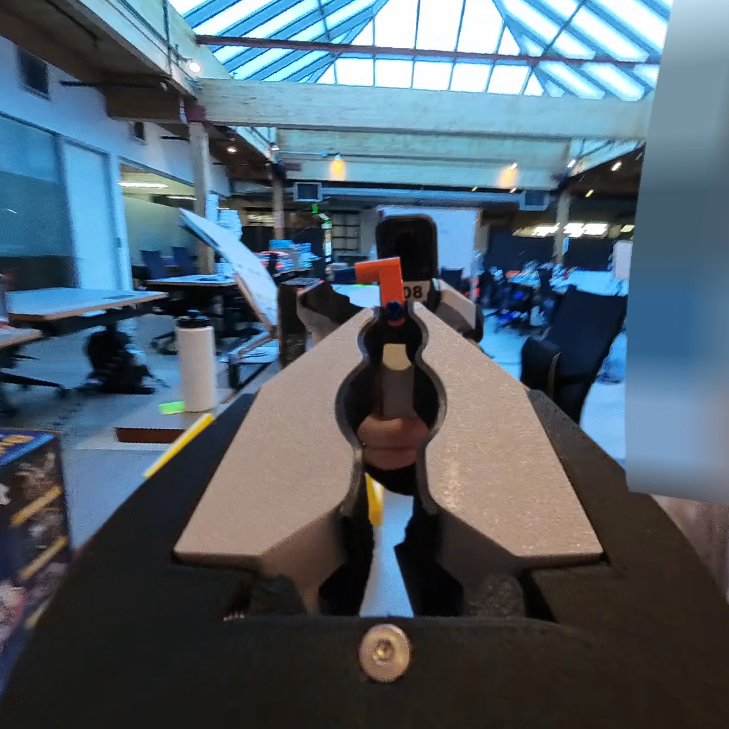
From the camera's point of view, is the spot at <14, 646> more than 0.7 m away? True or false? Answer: false
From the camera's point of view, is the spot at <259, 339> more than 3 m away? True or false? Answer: false
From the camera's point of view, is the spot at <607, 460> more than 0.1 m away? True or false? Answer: false
